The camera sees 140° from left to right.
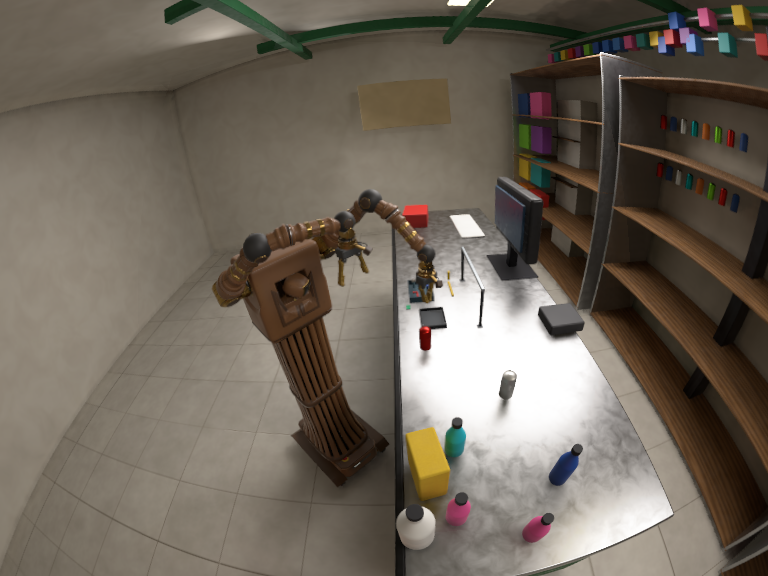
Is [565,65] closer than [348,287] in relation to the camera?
Yes

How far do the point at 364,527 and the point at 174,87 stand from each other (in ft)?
21.554

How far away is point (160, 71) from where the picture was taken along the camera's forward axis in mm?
2800

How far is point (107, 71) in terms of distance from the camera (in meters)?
1.924

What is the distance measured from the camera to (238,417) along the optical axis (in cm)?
228.4

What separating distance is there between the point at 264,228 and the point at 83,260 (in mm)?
3348

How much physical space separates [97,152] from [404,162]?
4703mm

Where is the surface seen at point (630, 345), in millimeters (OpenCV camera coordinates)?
(2350, 548, 2313)

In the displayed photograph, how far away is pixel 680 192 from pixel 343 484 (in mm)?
3604

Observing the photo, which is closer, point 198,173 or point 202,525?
point 202,525

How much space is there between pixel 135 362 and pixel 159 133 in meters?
3.705

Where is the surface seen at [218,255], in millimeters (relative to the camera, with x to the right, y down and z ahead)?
(-3270, -642, 5591)

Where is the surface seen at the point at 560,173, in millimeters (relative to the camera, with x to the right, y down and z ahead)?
(1967, -1276, 2957)

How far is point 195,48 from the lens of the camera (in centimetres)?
254.3

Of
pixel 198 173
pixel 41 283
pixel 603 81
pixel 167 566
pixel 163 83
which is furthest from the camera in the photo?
pixel 198 173

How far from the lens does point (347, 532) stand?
146.1 cm

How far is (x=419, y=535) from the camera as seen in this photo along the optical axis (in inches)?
23.37

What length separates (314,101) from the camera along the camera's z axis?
433.5cm

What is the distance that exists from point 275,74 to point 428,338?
4.962 meters

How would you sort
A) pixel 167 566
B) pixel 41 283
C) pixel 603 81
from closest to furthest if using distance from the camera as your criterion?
pixel 167 566, pixel 603 81, pixel 41 283

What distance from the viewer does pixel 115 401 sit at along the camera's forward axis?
7.839 feet

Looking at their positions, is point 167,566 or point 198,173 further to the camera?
point 198,173

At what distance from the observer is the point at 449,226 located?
2.717m
